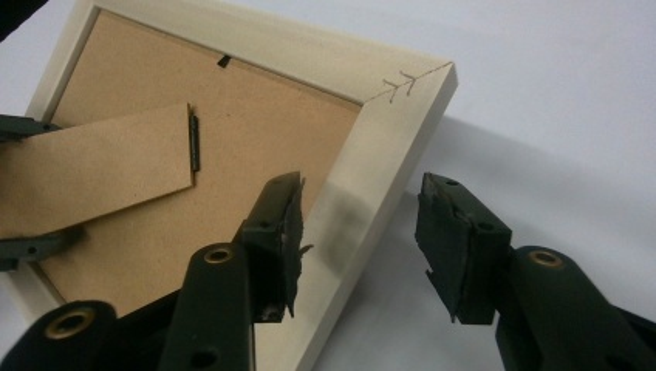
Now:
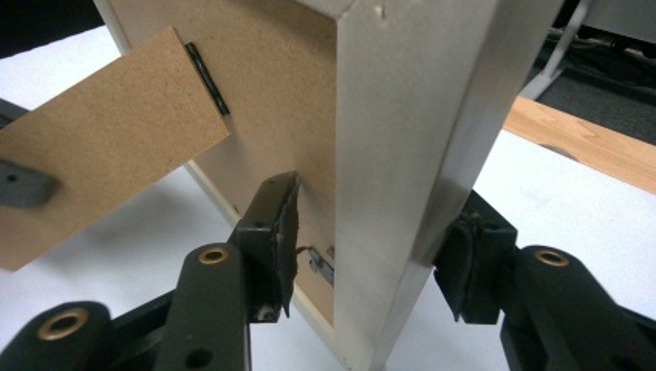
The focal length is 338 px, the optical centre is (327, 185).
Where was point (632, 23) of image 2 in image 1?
out of view
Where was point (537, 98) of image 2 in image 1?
out of view
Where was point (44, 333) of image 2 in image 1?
on the gripper
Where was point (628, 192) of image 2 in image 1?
out of view
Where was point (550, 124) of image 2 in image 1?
out of view
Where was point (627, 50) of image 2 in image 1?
out of view
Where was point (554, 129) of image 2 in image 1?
out of view
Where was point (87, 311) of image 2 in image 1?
on the gripper
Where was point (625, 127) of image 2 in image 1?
out of view
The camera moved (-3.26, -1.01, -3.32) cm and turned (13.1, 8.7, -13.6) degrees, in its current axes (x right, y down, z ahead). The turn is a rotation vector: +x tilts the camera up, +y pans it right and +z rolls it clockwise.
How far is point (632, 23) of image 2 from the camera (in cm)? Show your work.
Match in image 1: out of view, so can't triangulate
Depth ≈ 122.9 cm
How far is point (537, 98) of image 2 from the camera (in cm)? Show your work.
Match in image 1: out of view, so can't triangulate
Depth ≈ 138.9 cm
